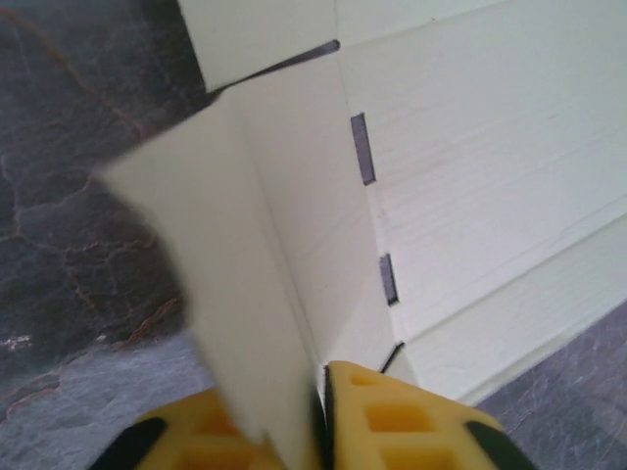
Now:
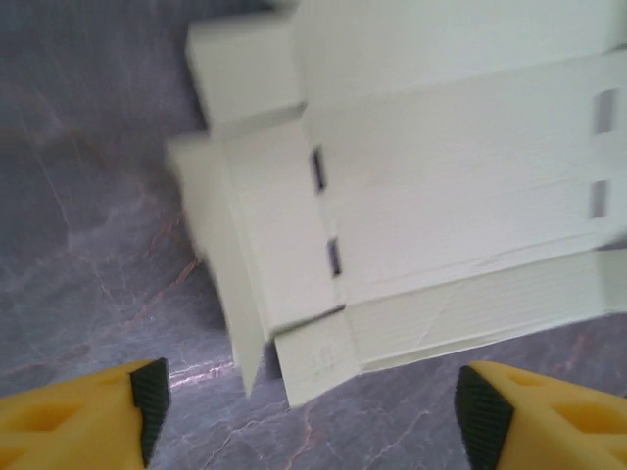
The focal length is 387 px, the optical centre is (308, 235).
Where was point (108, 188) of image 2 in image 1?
[84, 129]
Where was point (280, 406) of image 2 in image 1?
hidden
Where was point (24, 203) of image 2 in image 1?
out of view
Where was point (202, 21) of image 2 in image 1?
out of view
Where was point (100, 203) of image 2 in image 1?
[70, 154]
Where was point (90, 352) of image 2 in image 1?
[61, 385]
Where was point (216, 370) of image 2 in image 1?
hidden
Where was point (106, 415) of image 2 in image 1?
on the gripper
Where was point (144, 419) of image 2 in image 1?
on the gripper
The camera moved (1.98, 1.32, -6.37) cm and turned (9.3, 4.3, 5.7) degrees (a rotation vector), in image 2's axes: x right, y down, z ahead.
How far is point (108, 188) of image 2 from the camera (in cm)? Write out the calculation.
Match in image 1: (84, 129)
Lens distortion: small
Without the rotation = (84, 129) rotated by (-9.3, -4.3, -5.7) degrees = (43, 215)
Parallax in x = 43 − 108 = -65 px
Pixels from centre = 43 − 308 = -265 px
Depth = (focal length × move right − pixels from centre × move ahead) / parallax = (387 × 1.98 − (-265) × (-6.37)) / (-65) = (766.26 − 1688.05) / (-65) = -921.79 / (-65) = 14.2 cm
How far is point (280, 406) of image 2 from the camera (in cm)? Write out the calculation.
Match in image 1: hidden, so can't triangulate
Depth by eye ≈ 19.4 cm
